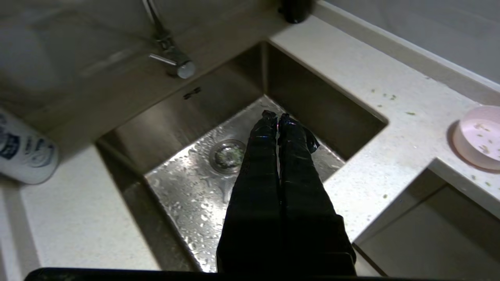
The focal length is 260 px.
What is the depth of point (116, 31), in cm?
56.8
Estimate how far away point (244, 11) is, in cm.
73.1
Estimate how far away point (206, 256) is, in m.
0.63
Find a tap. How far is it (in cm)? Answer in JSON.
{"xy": [181, 67], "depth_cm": 58.9}
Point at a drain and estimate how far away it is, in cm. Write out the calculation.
Location: (228, 150)
Edge pixels: (222, 173), (230, 139)
Span in pixels = √((230 − 222)² + (173 − 139)²) = 35 px
Actual span ≈ 11.1 cm
Depth = focal length × actual span ÷ span in pixels = 260 × 11.1 ÷ 35 = 82.5 cm
